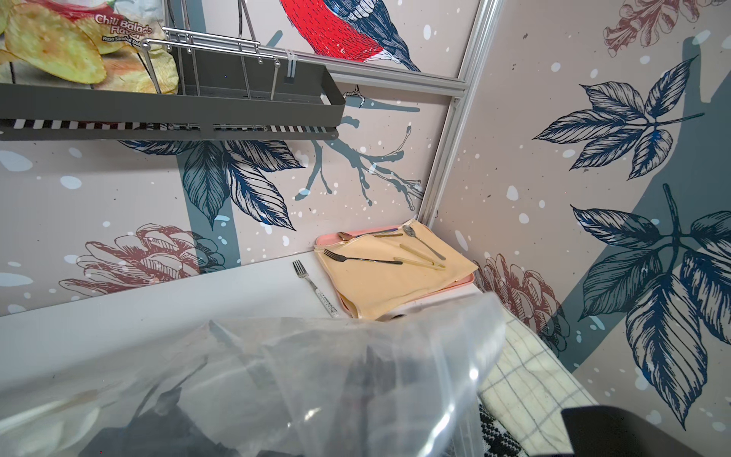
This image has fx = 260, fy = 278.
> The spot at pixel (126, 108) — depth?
About 0.285 m
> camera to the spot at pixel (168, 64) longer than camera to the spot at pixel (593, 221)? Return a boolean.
False
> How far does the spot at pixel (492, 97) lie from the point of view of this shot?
About 0.625 m
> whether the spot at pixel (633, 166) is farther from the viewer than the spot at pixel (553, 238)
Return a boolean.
False
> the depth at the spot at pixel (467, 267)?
About 0.703 m
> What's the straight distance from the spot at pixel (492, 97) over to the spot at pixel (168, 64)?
About 0.645 m
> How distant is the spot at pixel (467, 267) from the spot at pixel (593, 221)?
About 0.289 m
